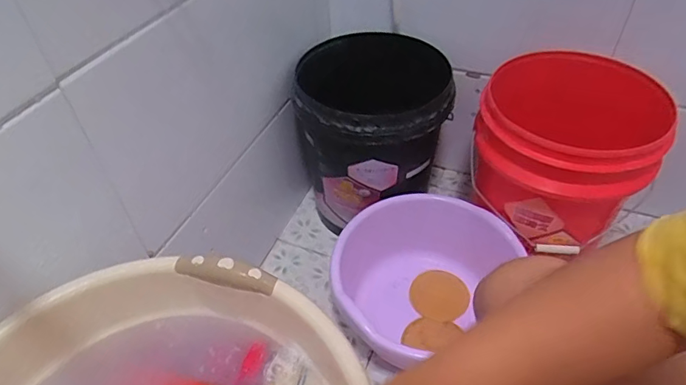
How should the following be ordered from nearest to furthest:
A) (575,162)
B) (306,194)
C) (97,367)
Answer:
(97,367)
(575,162)
(306,194)

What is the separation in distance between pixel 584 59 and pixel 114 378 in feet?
3.076

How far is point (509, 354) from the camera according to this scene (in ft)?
1.018

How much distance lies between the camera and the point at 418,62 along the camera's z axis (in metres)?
1.005

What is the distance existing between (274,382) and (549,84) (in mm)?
803

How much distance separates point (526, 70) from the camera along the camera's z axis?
93.2 cm

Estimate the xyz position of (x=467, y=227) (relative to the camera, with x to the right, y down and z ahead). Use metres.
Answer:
(0.251, 0.070, 0.952)

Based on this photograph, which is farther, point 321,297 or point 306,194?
point 306,194

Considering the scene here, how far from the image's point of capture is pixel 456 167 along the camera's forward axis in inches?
50.93

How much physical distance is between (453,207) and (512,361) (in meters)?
0.656

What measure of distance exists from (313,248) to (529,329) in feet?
2.739

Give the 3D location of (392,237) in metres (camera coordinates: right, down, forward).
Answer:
(0.104, 0.093, 0.990)

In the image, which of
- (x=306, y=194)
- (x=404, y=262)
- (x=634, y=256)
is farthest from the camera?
(x=306, y=194)

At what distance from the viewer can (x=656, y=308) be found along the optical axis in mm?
288

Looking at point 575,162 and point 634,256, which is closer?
point 634,256

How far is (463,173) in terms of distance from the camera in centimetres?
124.8

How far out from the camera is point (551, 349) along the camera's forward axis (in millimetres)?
303

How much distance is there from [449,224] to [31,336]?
725 mm

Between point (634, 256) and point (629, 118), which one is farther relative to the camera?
point (629, 118)

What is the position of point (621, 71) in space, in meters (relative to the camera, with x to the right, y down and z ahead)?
(0.519, -0.226, 0.882)

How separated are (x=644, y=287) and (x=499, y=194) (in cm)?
60.3

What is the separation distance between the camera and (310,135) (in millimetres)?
950

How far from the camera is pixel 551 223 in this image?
0.869 metres
